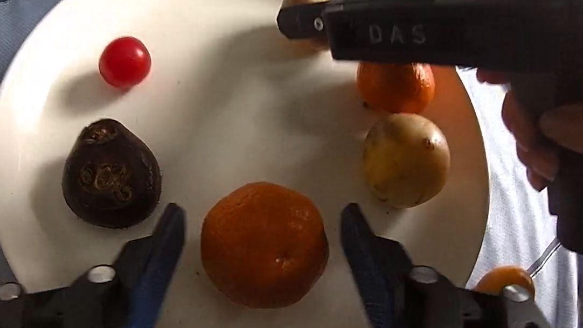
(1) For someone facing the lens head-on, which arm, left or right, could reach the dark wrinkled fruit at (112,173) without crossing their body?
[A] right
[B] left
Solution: [A] right
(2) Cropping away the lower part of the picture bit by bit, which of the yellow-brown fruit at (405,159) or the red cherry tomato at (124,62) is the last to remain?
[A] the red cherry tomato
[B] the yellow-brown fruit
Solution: [A] the red cherry tomato
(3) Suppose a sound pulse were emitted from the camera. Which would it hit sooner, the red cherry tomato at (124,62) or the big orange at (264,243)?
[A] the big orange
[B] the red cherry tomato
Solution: [A] the big orange
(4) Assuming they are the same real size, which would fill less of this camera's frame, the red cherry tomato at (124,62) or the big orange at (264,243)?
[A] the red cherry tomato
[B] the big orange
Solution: [A] the red cherry tomato
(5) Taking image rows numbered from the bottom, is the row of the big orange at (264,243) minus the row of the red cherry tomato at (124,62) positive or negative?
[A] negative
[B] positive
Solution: [A] negative
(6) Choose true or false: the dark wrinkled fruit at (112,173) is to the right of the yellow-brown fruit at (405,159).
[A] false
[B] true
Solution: [A] false
